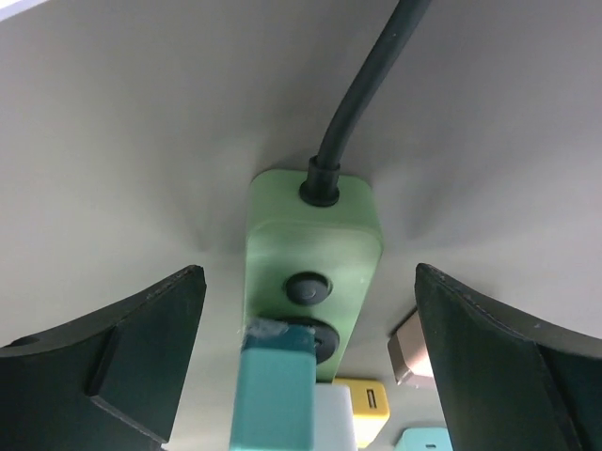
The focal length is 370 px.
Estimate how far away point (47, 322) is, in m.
0.185
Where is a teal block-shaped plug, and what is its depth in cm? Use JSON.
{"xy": [277, 395], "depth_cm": 13.0}
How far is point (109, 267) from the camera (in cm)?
16.1
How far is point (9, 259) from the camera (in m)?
0.156
